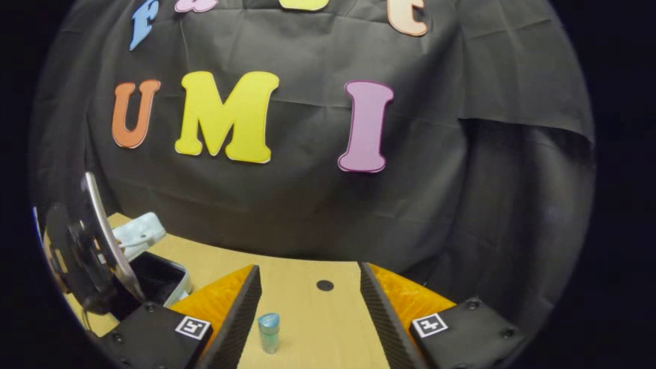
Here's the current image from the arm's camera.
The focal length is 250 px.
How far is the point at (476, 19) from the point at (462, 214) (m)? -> 0.975 metres
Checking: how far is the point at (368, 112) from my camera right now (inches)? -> 27.1 inches
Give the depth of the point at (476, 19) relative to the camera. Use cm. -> 58.9 centimetres
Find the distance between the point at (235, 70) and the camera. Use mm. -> 627 millimetres
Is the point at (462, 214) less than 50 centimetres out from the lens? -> no
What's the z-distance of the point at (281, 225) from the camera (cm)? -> 77.1 centimetres
